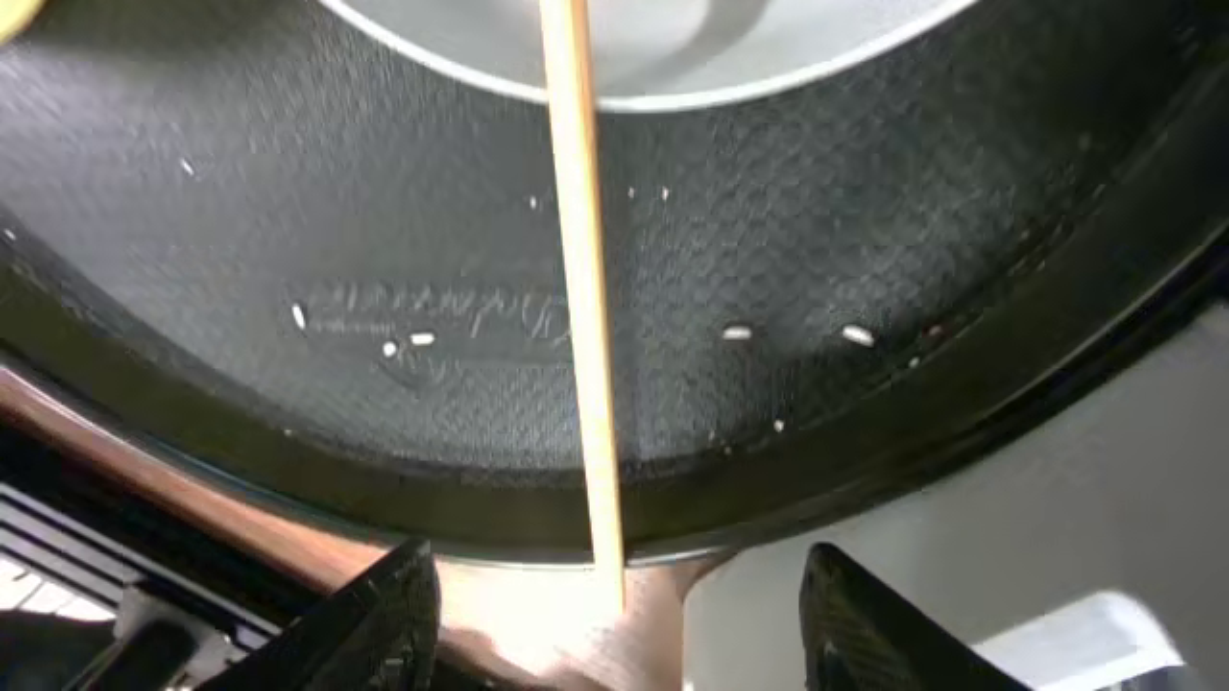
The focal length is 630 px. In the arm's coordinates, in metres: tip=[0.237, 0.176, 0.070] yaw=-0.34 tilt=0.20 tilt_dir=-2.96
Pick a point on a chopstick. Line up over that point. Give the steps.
Chopstick: pixel (586, 221)
Going straight down, the gripper lands at: (663, 333)
Gap right in the image ≈ -0.014 m
Gap up in the image ≈ 0.039 m
Image right, in the arm's axes = (cos(yaw), sin(yaw)) = (cos(-0.34), sin(-0.34)) = (0.943, -0.333)
Image up, in the arm's axes = (-sin(yaw), cos(yaw)) = (0.333, 0.943)
Move = gap right · image right + gap up · image up = -0.014 · (0.943, -0.333) + 0.039 · (0.333, 0.943) = (0.000, 0.041) m
New position = tip + move = (0.237, 0.176) + (0.000, 0.041) = (0.237, 0.217) m
Distance to move = √(0.000² + 0.041²) = 0.041 m
Lined up to begin with (within 0.02 m)? 0.041 ≥ 0.02, so no
